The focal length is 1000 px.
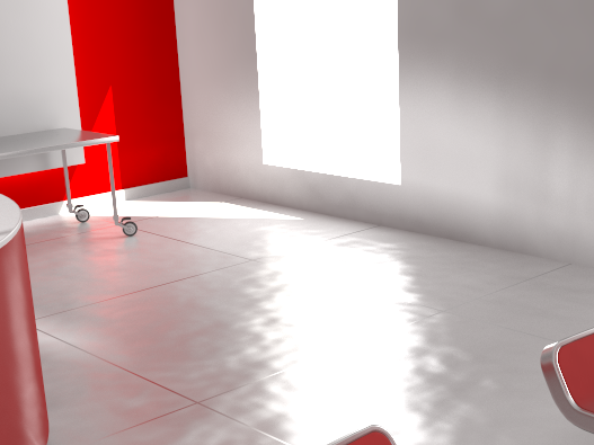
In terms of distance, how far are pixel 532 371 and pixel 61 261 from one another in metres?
3.24

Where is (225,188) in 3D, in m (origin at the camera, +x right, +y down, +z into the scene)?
(-0.56, -0.27, 7.97)

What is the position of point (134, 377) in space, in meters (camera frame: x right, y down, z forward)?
(-0.70, 0.67, 4.26)

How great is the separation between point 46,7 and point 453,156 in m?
3.01

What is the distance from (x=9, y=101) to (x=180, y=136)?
5.50ft

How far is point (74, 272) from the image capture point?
5961 millimetres

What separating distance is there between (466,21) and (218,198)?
272cm

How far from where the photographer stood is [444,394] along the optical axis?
3921 millimetres

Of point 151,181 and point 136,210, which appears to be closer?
point 136,210

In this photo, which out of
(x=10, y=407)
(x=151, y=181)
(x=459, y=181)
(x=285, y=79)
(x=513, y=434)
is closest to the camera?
(x=10, y=407)

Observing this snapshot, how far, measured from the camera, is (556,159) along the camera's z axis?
5578 mm

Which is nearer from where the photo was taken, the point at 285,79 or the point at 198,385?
the point at 198,385

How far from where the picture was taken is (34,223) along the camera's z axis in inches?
287

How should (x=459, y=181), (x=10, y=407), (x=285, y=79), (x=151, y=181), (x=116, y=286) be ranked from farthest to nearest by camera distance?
(x=151, y=181)
(x=285, y=79)
(x=459, y=181)
(x=116, y=286)
(x=10, y=407)

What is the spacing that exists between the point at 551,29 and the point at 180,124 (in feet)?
11.9

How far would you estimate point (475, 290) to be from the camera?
17.2 ft

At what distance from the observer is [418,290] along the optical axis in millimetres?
5281

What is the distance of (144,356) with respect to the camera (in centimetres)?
451

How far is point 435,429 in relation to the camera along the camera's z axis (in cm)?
362

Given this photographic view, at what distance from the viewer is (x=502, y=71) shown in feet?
18.9

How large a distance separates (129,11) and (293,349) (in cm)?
412

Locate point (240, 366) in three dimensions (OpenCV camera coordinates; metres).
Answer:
(-0.25, 0.63, 4.33)

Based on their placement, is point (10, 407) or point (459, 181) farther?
point (459, 181)
